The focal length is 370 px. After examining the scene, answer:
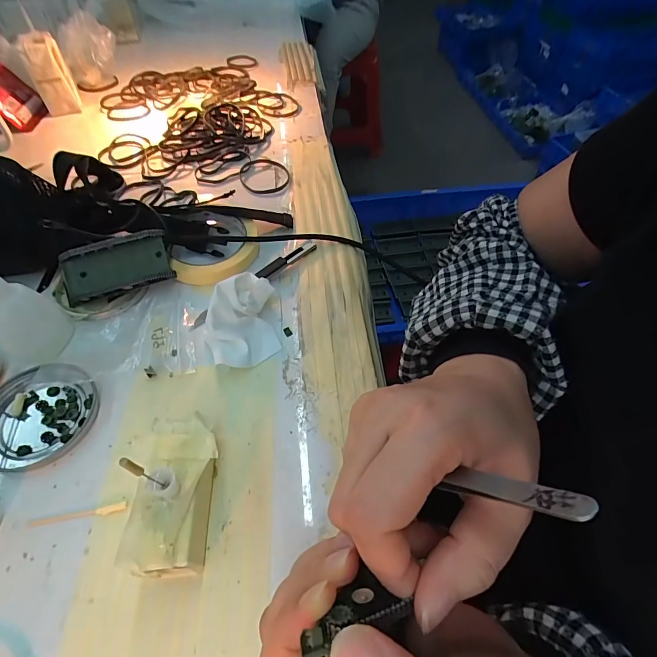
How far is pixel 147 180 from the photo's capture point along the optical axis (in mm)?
450

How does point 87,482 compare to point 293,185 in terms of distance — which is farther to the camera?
point 293,185

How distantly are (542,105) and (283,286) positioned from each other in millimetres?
2574

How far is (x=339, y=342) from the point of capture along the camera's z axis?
314 millimetres

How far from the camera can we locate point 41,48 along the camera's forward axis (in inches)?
19.53

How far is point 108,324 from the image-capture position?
1.040ft

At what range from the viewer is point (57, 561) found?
0.725 feet

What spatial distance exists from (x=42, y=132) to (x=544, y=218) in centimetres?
65.8

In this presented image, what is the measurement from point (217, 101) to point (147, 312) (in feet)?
1.399

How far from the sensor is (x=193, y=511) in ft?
0.686

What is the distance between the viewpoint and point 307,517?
23.6 cm

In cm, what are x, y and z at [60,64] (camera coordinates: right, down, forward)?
(-38.1, -37.5, 53.1)

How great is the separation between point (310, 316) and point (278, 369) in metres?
0.058

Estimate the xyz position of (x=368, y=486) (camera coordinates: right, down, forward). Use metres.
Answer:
(0.014, 0.056, 0.133)

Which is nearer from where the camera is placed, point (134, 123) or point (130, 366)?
point (130, 366)

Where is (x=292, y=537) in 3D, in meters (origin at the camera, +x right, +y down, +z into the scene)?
(-0.022, 0.128, 0.229)

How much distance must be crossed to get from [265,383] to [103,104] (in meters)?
0.566

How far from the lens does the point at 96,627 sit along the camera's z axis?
202 mm

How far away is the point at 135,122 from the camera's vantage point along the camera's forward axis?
1.764ft

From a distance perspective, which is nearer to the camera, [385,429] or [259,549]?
[385,429]

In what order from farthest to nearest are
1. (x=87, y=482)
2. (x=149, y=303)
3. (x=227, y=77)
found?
(x=227, y=77), (x=149, y=303), (x=87, y=482)

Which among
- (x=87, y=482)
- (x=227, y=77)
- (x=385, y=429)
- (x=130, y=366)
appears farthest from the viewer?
(x=227, y=77)

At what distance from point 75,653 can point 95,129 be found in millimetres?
623
